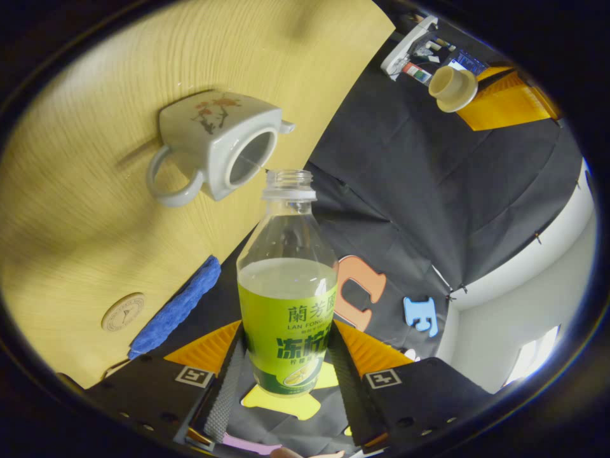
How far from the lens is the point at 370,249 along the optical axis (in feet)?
3.012

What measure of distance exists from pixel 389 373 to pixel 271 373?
0.272 feet

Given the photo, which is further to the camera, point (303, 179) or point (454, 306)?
point (454, 306)

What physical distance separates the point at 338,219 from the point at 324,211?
7.5 centimetres

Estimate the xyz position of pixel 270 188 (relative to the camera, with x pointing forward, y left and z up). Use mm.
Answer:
(109, 19, 25)

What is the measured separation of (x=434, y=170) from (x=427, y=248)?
1.769ft

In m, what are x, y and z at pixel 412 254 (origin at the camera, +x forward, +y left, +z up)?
(1.087, -0.640, -0.168)

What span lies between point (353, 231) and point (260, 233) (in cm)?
83.2

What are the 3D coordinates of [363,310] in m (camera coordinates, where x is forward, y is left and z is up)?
(0.773, -0.253, -0.387)

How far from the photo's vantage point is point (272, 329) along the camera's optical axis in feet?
0.311

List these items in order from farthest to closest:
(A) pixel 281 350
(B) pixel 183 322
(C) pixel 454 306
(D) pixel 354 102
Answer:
(C) pixel 454 306 → (D) pixel 354 102 → (B) pixel 183 322 → (A) pixel 281 350

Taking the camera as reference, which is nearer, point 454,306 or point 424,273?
point 424,273

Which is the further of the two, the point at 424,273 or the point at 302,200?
the point at 424,273

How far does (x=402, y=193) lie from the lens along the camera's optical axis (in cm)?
89.3

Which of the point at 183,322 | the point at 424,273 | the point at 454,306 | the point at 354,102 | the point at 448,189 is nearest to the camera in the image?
the point at 183,322

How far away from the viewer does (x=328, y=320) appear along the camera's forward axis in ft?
0.356

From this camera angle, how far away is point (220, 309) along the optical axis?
514 mm

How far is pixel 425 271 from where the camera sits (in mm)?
1130

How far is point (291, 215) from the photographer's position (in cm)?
10.8

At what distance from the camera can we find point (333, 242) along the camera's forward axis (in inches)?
32.63

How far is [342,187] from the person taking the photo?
986 millimetres

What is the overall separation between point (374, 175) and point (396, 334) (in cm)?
89.8

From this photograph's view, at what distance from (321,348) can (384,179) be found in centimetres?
91.8
